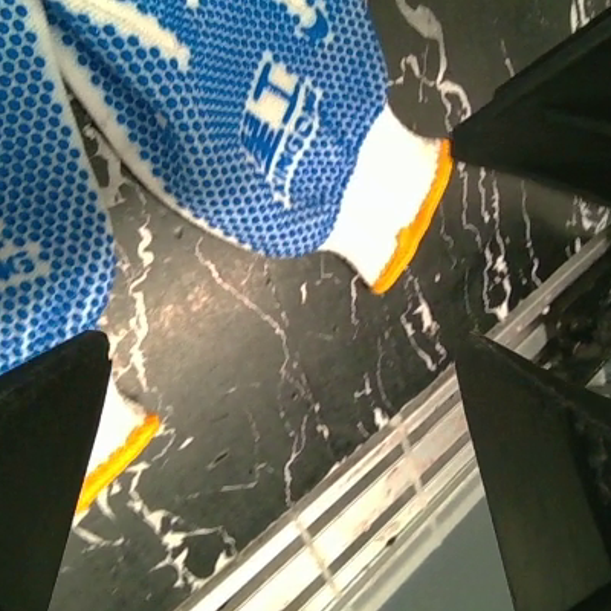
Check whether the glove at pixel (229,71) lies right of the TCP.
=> No
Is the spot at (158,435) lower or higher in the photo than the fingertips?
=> Lower
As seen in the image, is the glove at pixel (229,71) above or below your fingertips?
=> Above
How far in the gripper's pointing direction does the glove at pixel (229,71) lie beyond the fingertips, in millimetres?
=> 103 mm
